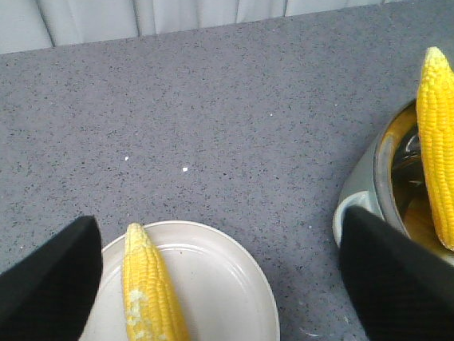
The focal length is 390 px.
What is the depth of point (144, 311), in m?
0.339
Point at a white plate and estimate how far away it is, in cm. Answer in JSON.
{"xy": [223, 287], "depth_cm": 39.0}
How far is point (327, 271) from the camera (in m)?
0.410
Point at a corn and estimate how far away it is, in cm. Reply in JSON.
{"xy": [155, 321], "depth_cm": 33.4}
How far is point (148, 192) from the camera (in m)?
0.458
